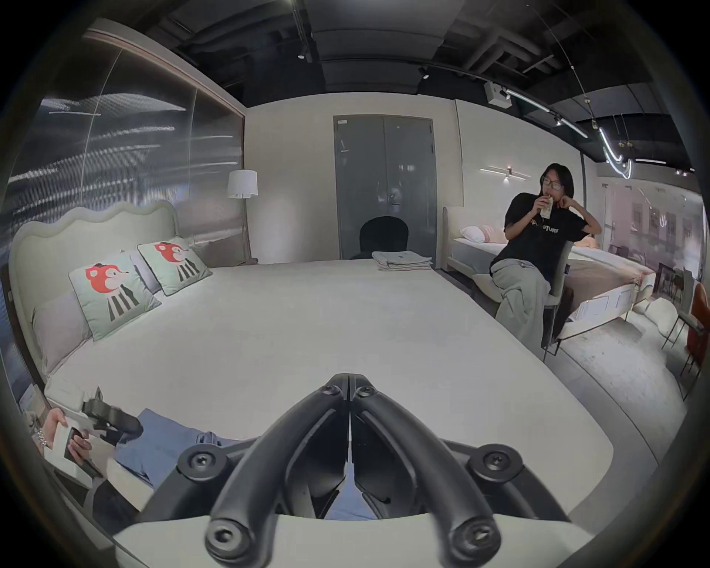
Point x=410, y=153 lies at roughly 99.4 in from the camera.
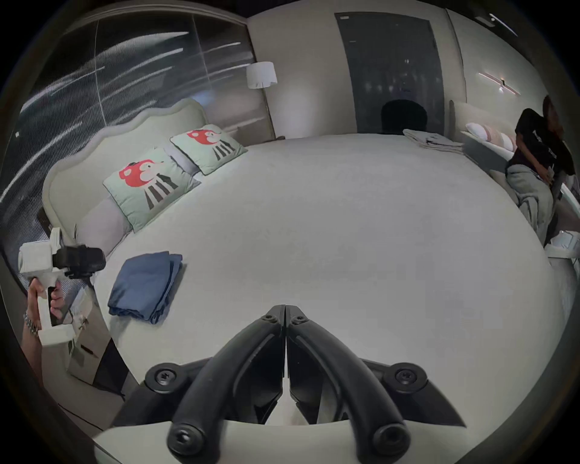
Point x=188, y=177 lies at roughly 30.2 in from the camera.
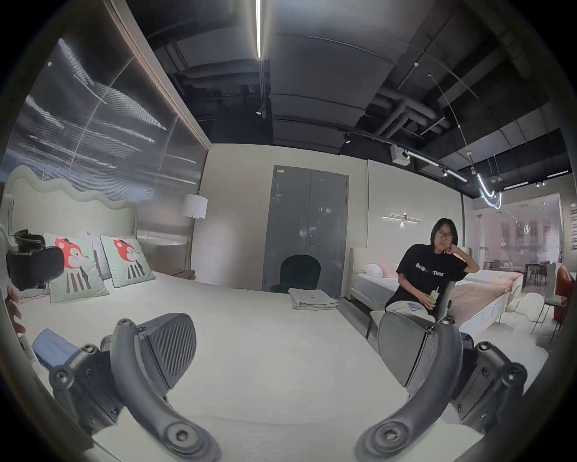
Point x=278, y=328 lies at roughly 29.2 in from the camera.
